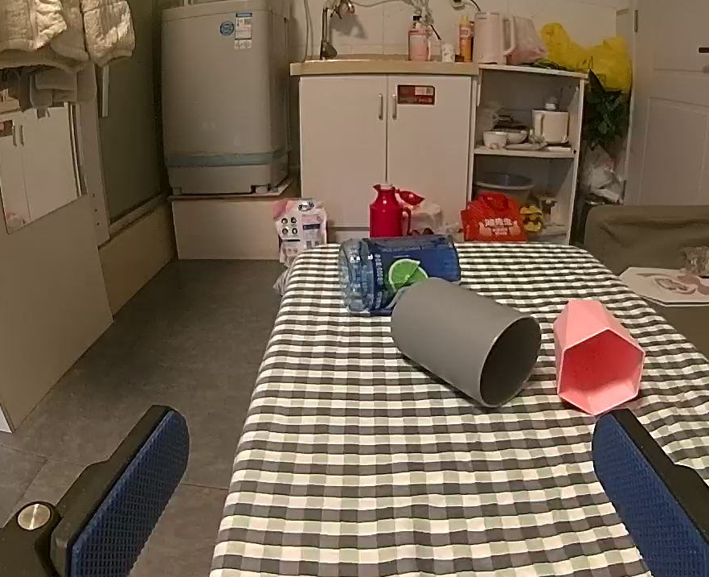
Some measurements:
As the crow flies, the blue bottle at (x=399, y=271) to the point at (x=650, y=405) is 25.4 cm.
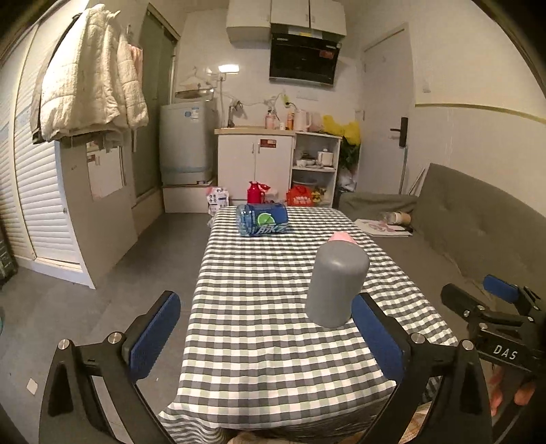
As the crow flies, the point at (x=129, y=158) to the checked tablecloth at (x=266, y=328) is 159.3 cm.
